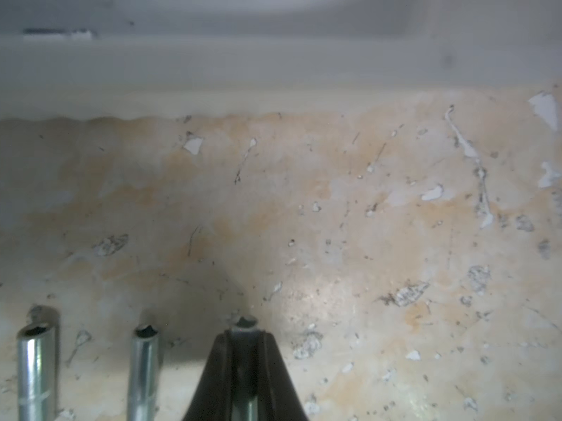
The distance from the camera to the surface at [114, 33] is 0.08 m.
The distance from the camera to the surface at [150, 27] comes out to 0.08 m.
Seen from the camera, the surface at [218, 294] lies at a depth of 0.11 m.
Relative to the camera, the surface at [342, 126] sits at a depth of 0.11 m.
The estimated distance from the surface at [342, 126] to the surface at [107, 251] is 0.11 m.
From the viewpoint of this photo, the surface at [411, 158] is 0.12 m away.
